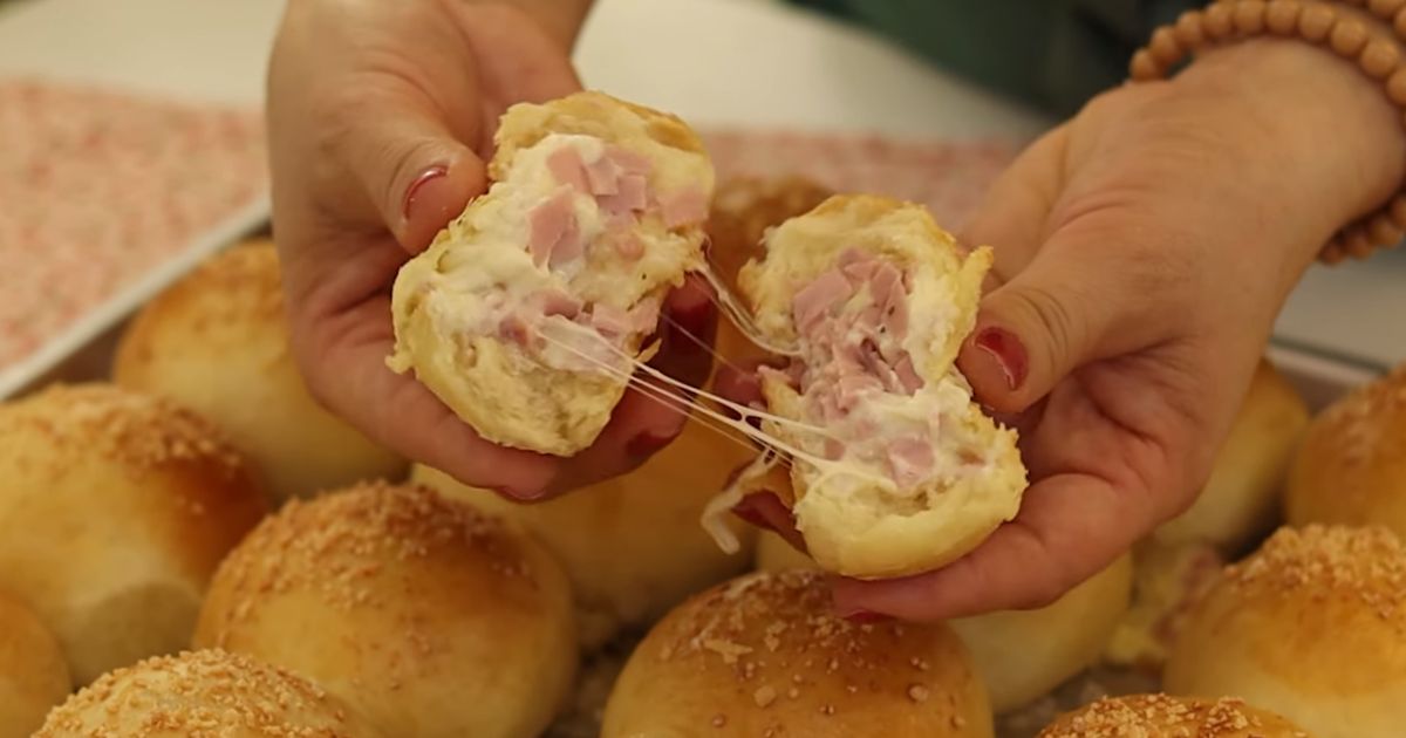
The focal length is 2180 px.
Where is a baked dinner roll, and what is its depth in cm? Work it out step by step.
Position in the image: (876, 389)
Endpoints: (839, 196), (913, 572)
Size in pixels = sqrt((913 - 839)^2 + (572 - 196)^2) = 383 px
Physical size ≈ 7.5 cm
Distance = focal length * physical size / size in pixels = 2180 * 7.5 / 383 = 42.7 cm
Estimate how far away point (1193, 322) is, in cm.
48.7
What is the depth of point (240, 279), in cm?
63.5
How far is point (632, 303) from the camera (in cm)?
43.6
